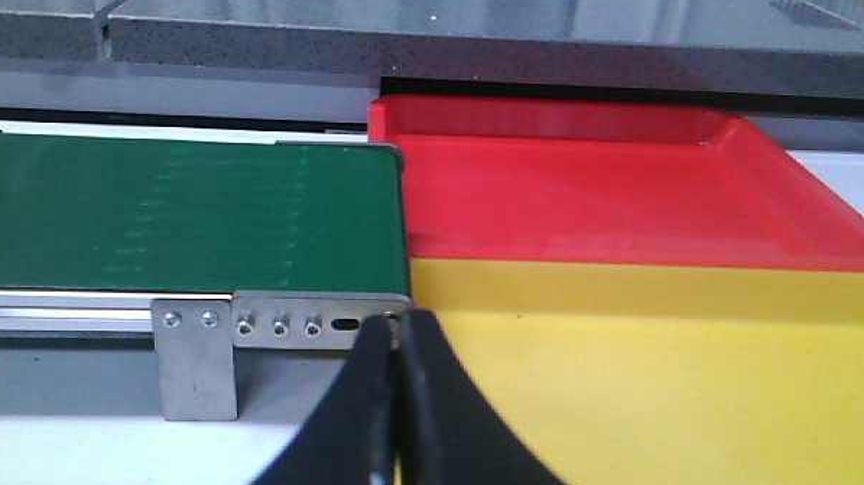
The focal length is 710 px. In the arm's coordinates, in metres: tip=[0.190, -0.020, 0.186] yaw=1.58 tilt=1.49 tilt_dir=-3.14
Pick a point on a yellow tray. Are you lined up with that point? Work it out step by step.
Yellow tray: at (662, 381)
Going straight down, the gripper lands: below the picture
Offset right in the picture ≈ 0.135 m
Offset up in the picture ≈ 0.195 m
Picture right, in the arm's axes = (cos(yaw), sin(yaw)) = (cos(1.58), sin(1.58)) = (-0.009, 1.000)
Picture up, in the arm's axes = (-sin(yaw), cos(yaw)) = (-1.000, -0.009)
Move = offset right × picture right + offset up × picture up = 0.135 × (-0.009, 1.000) + 0.195 × (-1.000, -0.009) = (-0.196, 0.133) m
Goal = tip + move = (0.190, -0.020) + (-0.196, 0.133) = (-0.006, 0.113) m
Length of the move = √((-0.196)² + 0.133²) = 0.237 m
Lined up (within 0.02 m)? 0.237 ≥ 0.02, so no
